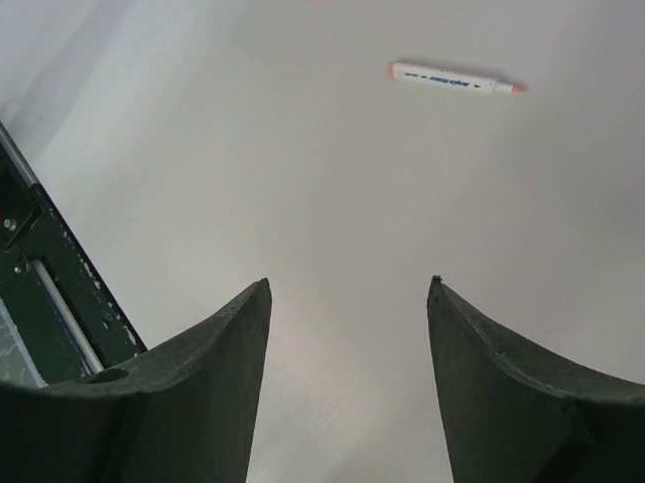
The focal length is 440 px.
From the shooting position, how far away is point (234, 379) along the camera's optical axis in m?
0.10

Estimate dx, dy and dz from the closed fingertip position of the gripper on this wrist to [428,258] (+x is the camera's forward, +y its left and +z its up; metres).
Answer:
(0.185, -0.074, 0.004)

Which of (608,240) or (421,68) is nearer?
(608,240)

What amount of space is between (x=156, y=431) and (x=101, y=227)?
0.48 m

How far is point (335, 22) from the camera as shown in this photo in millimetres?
406

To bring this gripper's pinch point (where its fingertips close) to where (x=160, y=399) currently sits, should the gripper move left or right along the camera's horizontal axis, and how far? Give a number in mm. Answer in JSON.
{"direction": "left", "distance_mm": 33}

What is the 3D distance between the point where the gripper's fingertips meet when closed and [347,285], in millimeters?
212

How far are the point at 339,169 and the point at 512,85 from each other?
155mm

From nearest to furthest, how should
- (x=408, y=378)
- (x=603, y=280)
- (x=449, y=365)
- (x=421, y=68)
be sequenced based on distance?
(x=449, y=365) → (x=603, y=280) → (x=408, y=378) → (x=421, y=68)

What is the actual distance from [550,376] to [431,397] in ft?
0.88

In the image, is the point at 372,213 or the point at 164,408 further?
the point at 372,213

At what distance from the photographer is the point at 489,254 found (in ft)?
1.04

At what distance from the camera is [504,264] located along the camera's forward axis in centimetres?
31.0

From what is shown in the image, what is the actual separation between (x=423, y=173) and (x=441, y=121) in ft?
0.15

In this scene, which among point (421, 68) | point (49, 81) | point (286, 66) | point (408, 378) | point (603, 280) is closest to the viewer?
point (603, 280)

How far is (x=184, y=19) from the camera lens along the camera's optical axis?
1.612 feet

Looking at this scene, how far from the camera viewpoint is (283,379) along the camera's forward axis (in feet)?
1.22

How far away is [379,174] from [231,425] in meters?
0.29

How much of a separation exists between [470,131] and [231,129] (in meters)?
0.23

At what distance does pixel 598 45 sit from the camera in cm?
30.5

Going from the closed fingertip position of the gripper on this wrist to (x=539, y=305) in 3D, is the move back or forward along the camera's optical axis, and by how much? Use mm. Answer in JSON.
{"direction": "forward", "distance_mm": 146}

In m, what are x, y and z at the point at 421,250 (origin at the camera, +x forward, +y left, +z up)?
(0.338, -0.079, -0.007)

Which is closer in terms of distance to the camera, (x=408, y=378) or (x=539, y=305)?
(x=539, y=305)

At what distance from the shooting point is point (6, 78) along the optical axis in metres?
0.62

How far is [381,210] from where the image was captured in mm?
357

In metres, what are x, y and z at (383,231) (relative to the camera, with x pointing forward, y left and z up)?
(0.354, -0.050, 0.008)

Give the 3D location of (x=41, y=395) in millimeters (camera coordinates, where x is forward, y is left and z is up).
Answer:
(42, 26, -15)
